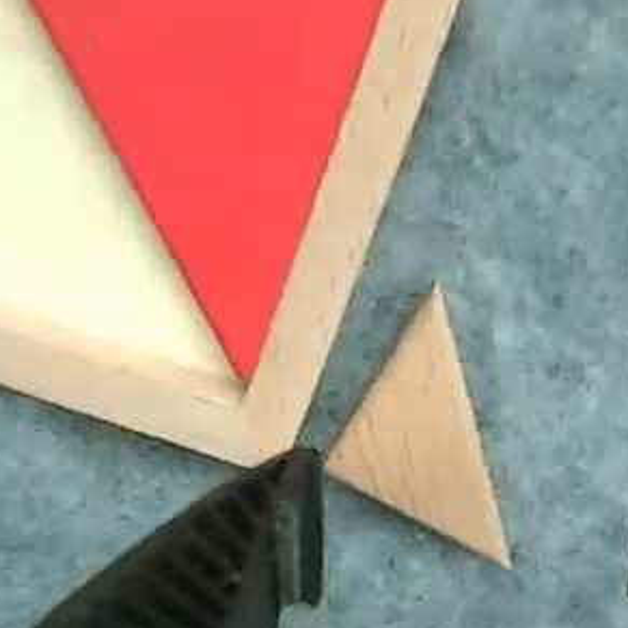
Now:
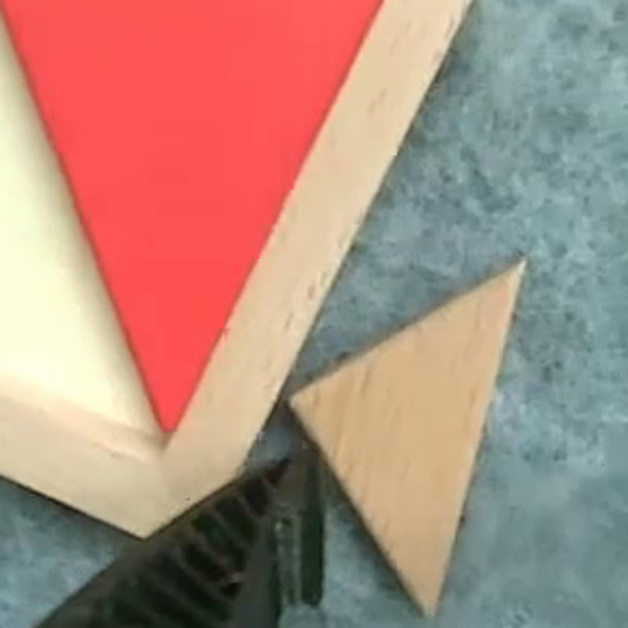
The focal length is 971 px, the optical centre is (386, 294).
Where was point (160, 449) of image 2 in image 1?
[241, 393]
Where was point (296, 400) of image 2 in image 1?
[348, 344]
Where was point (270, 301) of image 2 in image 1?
[314, 266]
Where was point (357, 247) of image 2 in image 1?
[387, 207]
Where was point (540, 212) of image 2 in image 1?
[540, 163]
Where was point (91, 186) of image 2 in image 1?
[154, 185]
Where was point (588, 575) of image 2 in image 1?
[603, 461]
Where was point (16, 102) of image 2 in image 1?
[80, 113]
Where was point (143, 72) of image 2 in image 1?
[185, 84]
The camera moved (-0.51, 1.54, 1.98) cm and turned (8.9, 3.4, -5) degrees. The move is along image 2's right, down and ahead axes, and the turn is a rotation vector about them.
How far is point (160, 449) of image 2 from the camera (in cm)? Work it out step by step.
In image 1: (241, 393)
Lens distortion: small
Corrected for the turn = (241, 393) rotated by (-8.9, -3.4, 5) degrees = (161, 535)
Parallax in y = 535 - 449 = 86 px
Pixels from centre = 535 - 294 = 241 px
Depth = (focal length * move down - pixels from centre * move ahead) / parallax = (971 * 1.54 - 241 * 1.98) / 86 = (1495.34 - 477.18) / 86 = 1018.16 / 86 = 11.8 cm
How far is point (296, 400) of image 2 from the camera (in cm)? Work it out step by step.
In image 1: (348, 344)
Lens distortion: small
Corrected for the turn = (348, 344) rotated by (-8.9, -3.4, 5) degrees = (278, 492)
Parallax in y = 492 - 400 = 92 px
Pixels from centre = 492 - 294 = 198 px
Depth = (focal length * move down - pixels from centre * move ahead) / parallax = (971 * 1.54 - 198 * 1.98) / 92 = (1495.34 - 392.04) / 92 = 1103.3 / 92 = 12.0 cm
